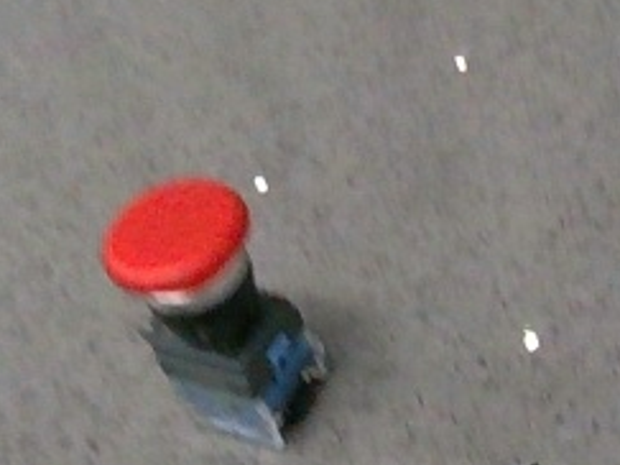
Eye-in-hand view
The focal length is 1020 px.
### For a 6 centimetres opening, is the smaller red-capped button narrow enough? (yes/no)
Yes.

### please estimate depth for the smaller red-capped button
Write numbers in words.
Twenty-five centimetres.

